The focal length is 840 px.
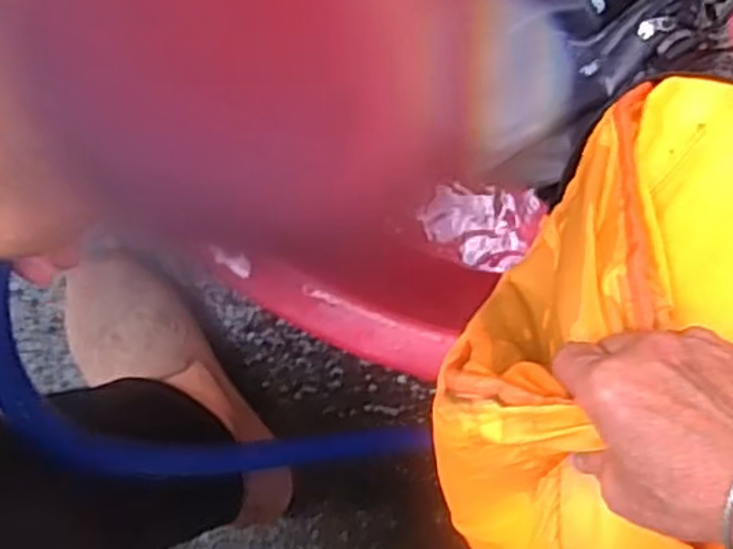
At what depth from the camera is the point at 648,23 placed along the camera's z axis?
584 millimetres

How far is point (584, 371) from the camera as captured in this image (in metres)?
0.344

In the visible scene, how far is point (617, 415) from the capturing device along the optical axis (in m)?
0.326

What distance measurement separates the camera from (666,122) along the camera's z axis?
0.519 metres

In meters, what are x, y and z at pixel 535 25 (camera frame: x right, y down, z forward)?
(0.121, -0.176, 0.593)

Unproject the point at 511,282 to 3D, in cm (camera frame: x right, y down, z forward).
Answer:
(8.9, 0.5, 50.4)

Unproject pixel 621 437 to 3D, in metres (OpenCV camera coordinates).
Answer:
(0.103, 0.066, 0.324)

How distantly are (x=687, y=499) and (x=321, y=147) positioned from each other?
41.6 centimetres

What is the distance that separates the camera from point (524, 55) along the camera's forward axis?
601mm

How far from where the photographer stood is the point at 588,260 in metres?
0.434

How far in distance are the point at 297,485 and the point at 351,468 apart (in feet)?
0.167

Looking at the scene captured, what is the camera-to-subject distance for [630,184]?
0.443 m

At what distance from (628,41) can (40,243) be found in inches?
17.43

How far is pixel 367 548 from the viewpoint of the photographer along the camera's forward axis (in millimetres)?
707

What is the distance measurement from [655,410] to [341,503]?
1.437 ft

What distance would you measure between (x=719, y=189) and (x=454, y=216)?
22.2cm

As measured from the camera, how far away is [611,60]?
0.596m

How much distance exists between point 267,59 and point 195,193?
107mm
